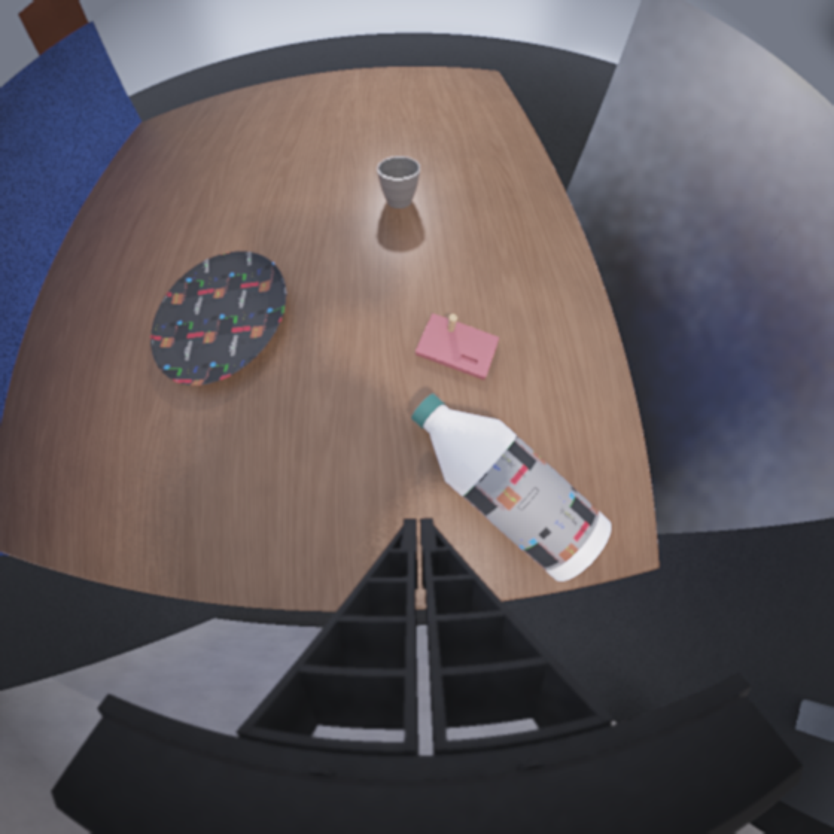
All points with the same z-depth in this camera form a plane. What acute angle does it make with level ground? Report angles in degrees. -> 17°
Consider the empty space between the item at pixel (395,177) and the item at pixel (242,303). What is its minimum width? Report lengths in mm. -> 165 mm
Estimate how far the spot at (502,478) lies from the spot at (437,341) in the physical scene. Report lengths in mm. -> 164 mm
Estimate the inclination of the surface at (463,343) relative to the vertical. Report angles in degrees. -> 90°
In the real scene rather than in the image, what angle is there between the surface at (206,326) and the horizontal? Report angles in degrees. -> 0°
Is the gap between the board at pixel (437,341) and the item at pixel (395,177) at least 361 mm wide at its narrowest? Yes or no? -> no
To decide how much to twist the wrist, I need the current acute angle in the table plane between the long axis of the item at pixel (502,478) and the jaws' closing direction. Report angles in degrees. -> 45°
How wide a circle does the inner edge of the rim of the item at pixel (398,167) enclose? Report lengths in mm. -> 50 mm
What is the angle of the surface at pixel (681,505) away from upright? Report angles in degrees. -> 0°
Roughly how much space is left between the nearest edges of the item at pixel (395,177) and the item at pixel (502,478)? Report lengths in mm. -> 271 mm
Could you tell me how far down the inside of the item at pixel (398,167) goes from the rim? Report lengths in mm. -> 56 mm
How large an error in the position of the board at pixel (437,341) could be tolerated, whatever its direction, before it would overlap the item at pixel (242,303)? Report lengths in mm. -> 149 mm
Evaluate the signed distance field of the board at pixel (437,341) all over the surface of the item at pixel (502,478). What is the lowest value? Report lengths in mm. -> 52 mm
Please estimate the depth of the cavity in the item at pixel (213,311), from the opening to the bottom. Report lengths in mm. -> 11 mm
